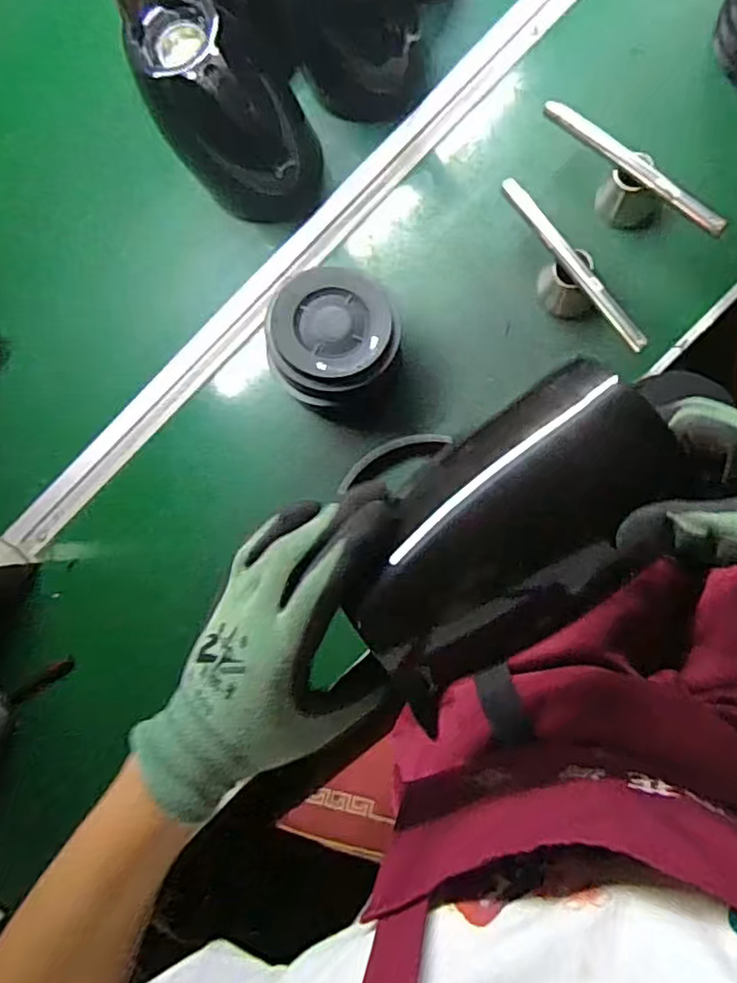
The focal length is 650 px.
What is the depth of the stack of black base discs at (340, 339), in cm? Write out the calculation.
Edges: (329, 266), (329, 413)
Actual size: about 14.2 cm
Size in pixels = 413 - 266 = 147 px
Depth = focal length * actual size / size in pixels = 650 * 14.2 / 147 = 62.8 cm
